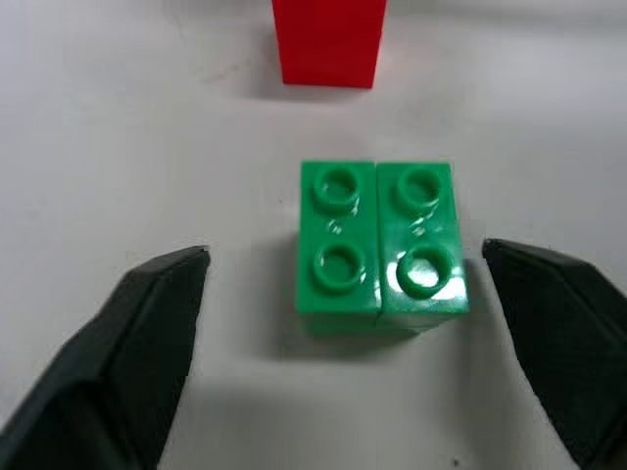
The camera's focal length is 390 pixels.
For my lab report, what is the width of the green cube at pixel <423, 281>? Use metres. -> 0.017m
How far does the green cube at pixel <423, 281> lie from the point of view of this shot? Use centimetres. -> 7.8cm
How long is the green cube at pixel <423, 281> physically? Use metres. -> 0.037m
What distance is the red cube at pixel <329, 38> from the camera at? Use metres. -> 0.109m
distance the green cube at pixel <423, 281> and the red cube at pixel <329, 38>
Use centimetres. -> 7.4cm
